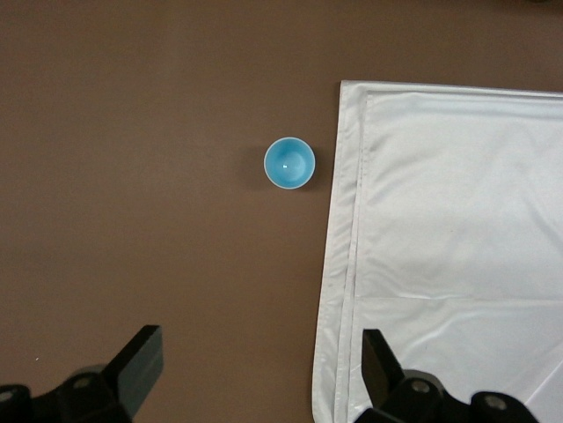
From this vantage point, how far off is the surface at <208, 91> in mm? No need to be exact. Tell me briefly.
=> That's 589 mm.
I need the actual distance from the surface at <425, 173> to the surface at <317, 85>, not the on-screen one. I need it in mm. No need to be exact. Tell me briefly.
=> Close to 239 mm.
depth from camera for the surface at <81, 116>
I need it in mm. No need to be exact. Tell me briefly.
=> Looks like 599 mm.
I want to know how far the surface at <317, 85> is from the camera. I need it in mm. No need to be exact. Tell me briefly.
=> Its depth is about 581 mm.
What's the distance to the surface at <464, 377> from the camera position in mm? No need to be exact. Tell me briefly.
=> Roughly 608 mm from the viewpoint.
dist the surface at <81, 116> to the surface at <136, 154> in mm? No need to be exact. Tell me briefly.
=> About 119 mm, straight-line.
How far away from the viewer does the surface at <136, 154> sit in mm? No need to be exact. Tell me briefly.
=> The camera is 600 mm from the surface at <136, 154>.
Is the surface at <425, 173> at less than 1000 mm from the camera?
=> yes
